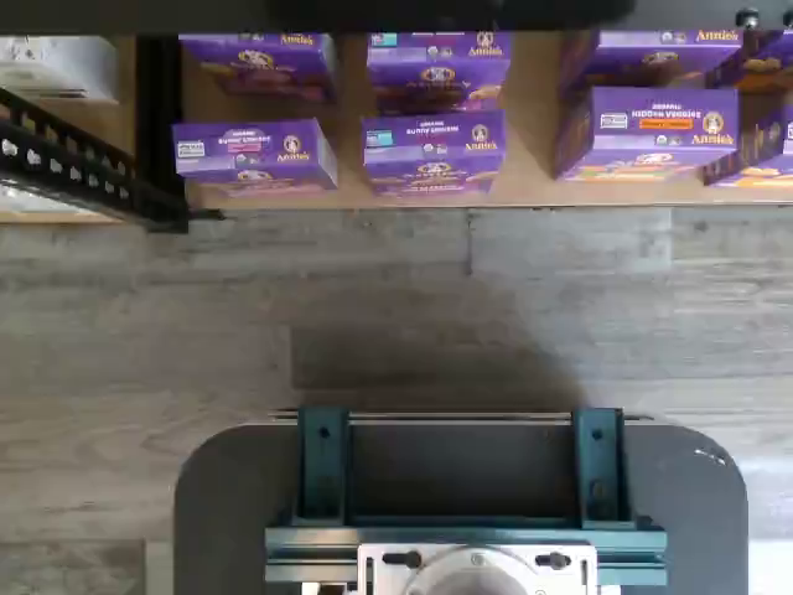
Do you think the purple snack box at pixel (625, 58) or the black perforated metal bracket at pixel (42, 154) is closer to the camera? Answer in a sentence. Of the black perforated metal bracket at pixel (42, 154) and the purple snack box at pixel (625, 58), the one nearer the lens is the black perforated metal bracket.
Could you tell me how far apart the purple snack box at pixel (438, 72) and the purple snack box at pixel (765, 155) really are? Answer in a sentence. A string stretched from the purple snack box at pixel (438, 72) to the purple snack box at pixel (765, 155) would measure 33.7 centimetres.
